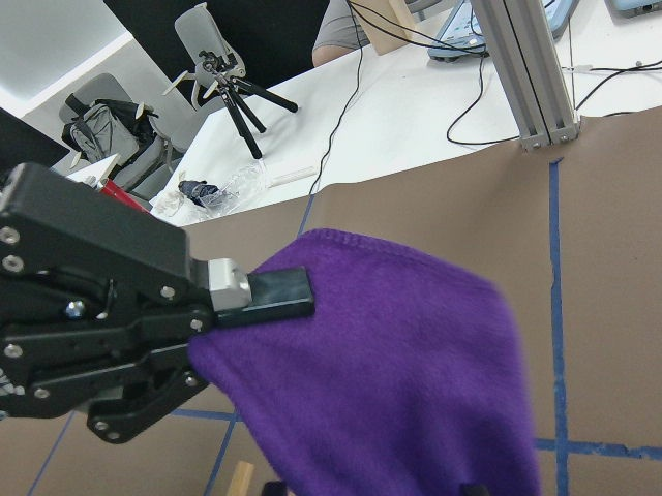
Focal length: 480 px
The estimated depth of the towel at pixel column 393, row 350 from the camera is 20.0 cm.
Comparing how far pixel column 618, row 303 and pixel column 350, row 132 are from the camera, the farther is pixel column 350, row 132.
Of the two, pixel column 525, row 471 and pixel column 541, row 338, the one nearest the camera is pixel column 525, row 471.
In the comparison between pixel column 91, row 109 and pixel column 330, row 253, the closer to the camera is pixel column 330, row 253.
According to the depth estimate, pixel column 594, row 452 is 39.4 cm from the camera.
